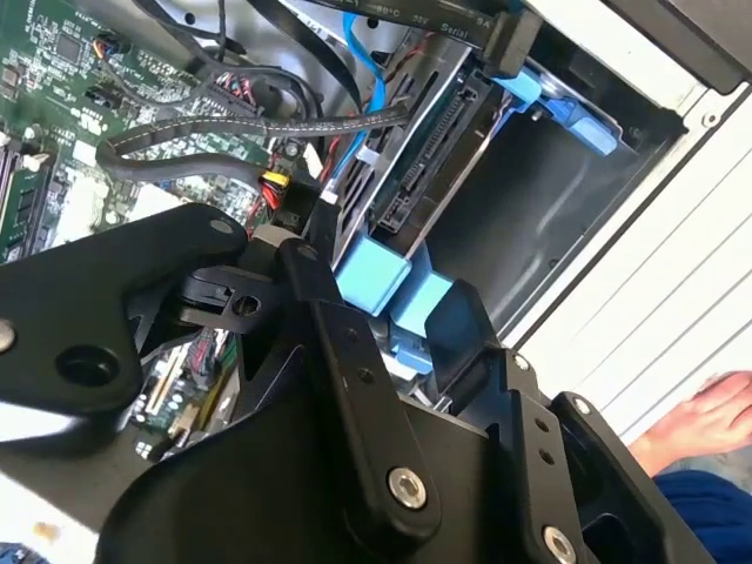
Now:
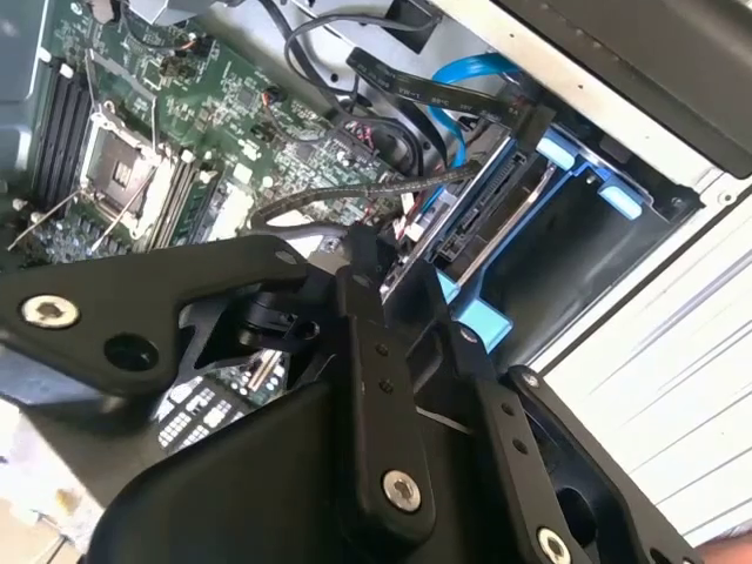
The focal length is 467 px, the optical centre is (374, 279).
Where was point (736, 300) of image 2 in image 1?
[638, 227]
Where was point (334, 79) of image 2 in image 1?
[189, 20]
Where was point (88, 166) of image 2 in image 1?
out of view
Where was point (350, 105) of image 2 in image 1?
[218, 52]
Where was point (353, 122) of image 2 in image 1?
[225, 74]
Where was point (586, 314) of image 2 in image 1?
[561, 274]
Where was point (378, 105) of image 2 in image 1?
[253, 51]
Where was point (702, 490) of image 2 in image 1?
[617, 407]
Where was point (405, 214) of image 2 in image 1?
[316, 180]
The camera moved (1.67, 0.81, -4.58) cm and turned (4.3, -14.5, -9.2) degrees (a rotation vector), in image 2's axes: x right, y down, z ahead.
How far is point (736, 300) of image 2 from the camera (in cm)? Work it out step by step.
Match in image 1: (638, 227)
Lens distortion: small
With the camera's turn undone = (638, 227) rotated by (-4.3, 14.5, 9.2) degrees = (827, 318)
Shift in x = 827 - 736 = 91 px
Pixels from centre = 827 - 374 = 453 px
Depth = (focal length * move right - pixels from centre * move ahead) / shift = (467 * 1.67 - 453 * (-4.58)) / 91 = (779.89 - (-2074.74)) / 91 = 2854.63 / 91 = 31.4 cm
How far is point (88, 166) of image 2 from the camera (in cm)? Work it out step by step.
Match in image 1: out of view, so can't triangulate
Depth by eye ≈ 40.7 cm
